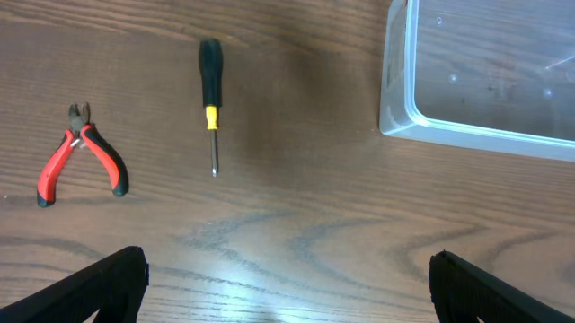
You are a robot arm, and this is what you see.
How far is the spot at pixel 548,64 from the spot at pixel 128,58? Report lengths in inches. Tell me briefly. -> The spot at pixel 548,64 and the spot at pixel 128,58 are 19.5 in apart.
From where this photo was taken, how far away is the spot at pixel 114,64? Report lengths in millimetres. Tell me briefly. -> From where the picture was taken, the spot at pixel 114,64 is about 319 mm away.
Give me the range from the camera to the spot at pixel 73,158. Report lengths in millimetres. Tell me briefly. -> In this image, the depth of the spot at pixel 73,158 is roughly 304 mm.
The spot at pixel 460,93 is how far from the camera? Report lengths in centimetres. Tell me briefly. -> The spot at pixel 460,93 lies at roughly 34.0 cm from the camera.
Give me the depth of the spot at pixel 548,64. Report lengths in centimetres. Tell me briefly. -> The spot at pixel 548,64 lies at roughly 35.3 cm from the camera.
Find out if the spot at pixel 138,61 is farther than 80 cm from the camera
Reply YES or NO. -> NO.
